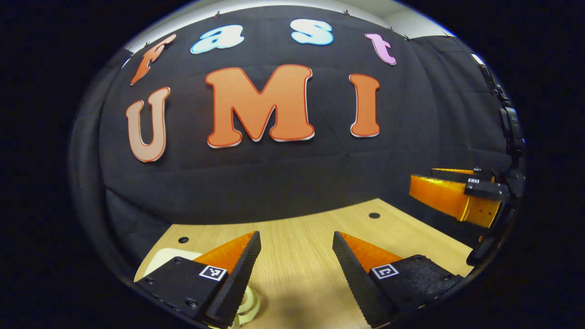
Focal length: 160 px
Tell me the distance from the camera to pixel x=178, y=232. Tell me briefly.
52.1 centimeters or so.
At what distance from the camera does pixel x=400, y=243 appear? Tell me briefly.
Pixel x=400, y=243 sits about 36.3 centimeters away.
What distance is there between pixel x=400, y=243 and pixel x=178, y=232? Tell me briefly.
It's about 94.6 centimeters.
how far behind pixel x=262, y=55, depth-wise, is pixel x=171, y=173? Tell me briefly.
Depth difference is 6.1 centimeters.
Where along the depth axis is pixel x=280, y=150, counting from the camera? Tell me briefly.
Depth: 49.7 centimeters.
How much distance lies between pixel x=280, y=150 and pixel x=171, y=173, point to point? Tell me briefly.
About 41.8 centimeters, straight-line.
What's the distance from my viewpoint to pixel x=287, y=119? Tell me briefly.
45.6 centimeters from the camera.
Could you estimate how far pixel x=191, y=214 is from the camera? Tell me briefly.
Close to 50.9 centimeters.
